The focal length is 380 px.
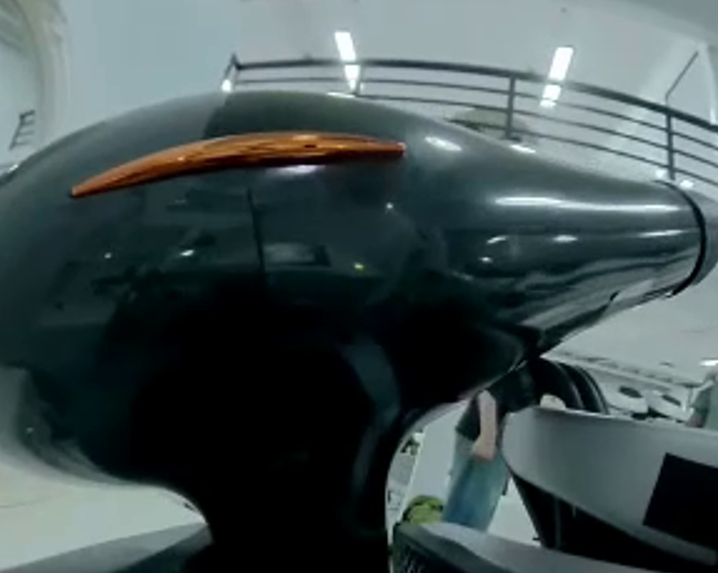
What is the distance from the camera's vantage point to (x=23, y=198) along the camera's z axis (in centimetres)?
5.4

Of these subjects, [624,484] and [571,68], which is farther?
[571,68]

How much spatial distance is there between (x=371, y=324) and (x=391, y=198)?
0.072 feet

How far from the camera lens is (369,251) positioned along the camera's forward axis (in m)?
0.064

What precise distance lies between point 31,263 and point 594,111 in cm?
432.0

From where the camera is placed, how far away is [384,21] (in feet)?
11.788

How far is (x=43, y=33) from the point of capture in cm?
42.2

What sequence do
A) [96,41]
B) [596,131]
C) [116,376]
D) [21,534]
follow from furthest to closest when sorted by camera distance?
1. [596,131]
2. [96,41]
3. [21,534]
4. [116,376]

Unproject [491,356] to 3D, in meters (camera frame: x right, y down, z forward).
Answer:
(0.028, 0.014, 0.077)

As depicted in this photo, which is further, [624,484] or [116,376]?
[624,484]

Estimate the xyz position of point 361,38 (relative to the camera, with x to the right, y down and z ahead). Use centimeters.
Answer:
(8.0, -260.2, 371.1)

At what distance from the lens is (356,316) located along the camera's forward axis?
0.211 ft

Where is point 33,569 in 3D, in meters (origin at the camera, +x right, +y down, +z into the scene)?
(-0.060, 0.051, 0.043)

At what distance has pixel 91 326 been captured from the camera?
0.054 metres

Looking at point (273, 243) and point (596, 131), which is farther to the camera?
point (596, 131)

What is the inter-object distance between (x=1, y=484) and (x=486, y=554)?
622mm

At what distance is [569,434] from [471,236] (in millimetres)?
73

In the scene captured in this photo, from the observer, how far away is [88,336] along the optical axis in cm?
5.4

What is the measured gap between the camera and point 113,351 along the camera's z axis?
5.6cm

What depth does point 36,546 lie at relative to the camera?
0.994 feet

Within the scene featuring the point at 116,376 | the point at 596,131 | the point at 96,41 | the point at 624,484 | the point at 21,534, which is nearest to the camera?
the point at 116,376

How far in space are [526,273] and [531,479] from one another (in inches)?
3.06

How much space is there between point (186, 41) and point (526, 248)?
102.0 cm
